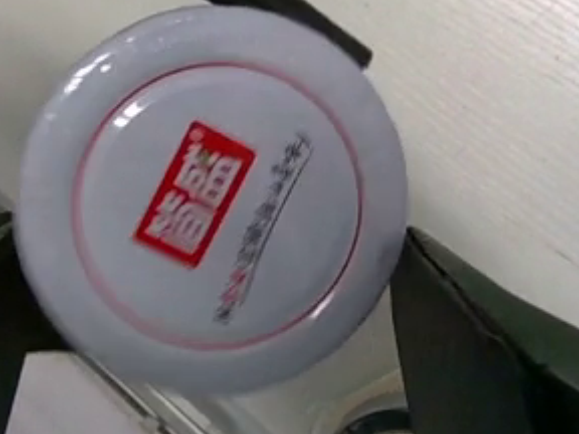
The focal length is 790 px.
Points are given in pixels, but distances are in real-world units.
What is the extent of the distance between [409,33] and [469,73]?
0.107 ft

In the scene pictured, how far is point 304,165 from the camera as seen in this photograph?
0.12 meters

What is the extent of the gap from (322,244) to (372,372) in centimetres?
26.1

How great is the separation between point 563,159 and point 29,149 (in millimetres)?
273

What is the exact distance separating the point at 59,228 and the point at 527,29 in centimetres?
27.3

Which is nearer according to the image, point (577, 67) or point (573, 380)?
point (573, 380)

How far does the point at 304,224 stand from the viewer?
126 millimetres

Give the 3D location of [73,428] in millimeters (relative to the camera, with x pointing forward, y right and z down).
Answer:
(430, -117, 114)

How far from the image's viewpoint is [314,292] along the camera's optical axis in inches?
5.07

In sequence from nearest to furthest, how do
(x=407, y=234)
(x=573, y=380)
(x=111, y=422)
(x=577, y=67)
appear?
(x=573, y=380) < (x=407, y=234) < (x=577, y=67) < (x=111, y=422)

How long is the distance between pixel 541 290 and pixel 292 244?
0.820 feet

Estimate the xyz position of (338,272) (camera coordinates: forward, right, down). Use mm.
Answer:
(129, 8, 9)

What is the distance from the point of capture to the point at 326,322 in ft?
0.43

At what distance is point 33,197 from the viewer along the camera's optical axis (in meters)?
0.12

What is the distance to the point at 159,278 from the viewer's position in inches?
4.84

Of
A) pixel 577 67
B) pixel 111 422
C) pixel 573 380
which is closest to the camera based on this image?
pixel 573 380

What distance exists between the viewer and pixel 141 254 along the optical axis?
4.79 inches

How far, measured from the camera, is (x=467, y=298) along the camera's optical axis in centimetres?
10.7

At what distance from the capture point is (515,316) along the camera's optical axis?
100 mm

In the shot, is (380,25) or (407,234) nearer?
(407,234)

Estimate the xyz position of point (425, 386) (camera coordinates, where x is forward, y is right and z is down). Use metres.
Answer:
(0.126, 0.021, 0.026)

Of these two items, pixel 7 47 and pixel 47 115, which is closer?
pixel 47 115

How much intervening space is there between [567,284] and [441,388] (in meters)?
0.25
